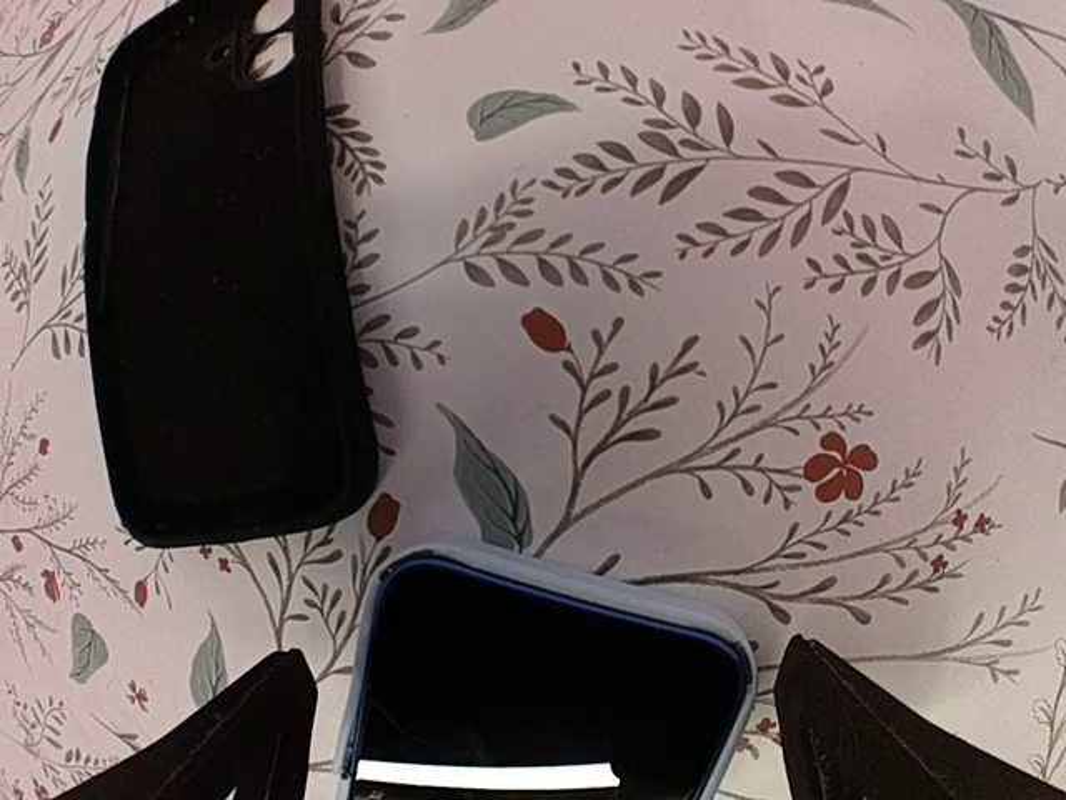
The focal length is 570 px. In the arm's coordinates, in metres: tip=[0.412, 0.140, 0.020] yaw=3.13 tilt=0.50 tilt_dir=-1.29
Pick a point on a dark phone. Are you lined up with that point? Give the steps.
Dark phone: at (493, 670)
Going straight down, the gripper lands at: (549, 669)
Error right in the image ≈ -0.012 m
Error up in the image ≈ -0.001 m
Image right, in the arm's axes = (cos(yaw), sin(yaw)) = (cos(3.13), sin(3.13)) = (-1.000, 0.012)
Image up, in the arm's axes = (-sin(yaw), cos(yaw)) = (-0.012, -1.000)
Move = error right × image right + error up × image up = -0.012 × (-1.000, 0.012) + (-0.001) × (-0.012, -1.000) = (0.012, 0.001) m
Goal = tip + move = (0.412, 0.140) + (0.012, 0.001) = (0.424, 0.141) m
Length of the move = √(0.012² + 0.001²) = 0.012 m
Lined up (within 0.02 m)? 0.012 < 0.02, so yes
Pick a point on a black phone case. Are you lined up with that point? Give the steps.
Black phone case: at (239, 429)
Going straight down, the gripper lands at: (549, 669)
Error right in the image ≈ -0.069 m
Error up in the image ≈ 0.048 m
Image right, in the arm's axes = (cos(yaw), sin(yaw)) = (cos(3.13), sin(3.13)) = (-1.000, 0.012)
Image up, in the arm's axes = (-sin(yaw), cos(yaw)) = (-0.012, -1.000)
Move = error right × image right + error up × image up = -0.069 × (-1.000, 0.012) + 0.048 × (-0.012, -1.000) = (0.068, -0.049) m
Goal = tip + move = (0.412, 0.140) + (0.068, -0.049) = (0.480, 0.091) m
Length of the move = √(0.068² + (-0.049)²) = 0.084 m
Lined up (within 0.02 m)? 0.084 ≥ 0.02, so no
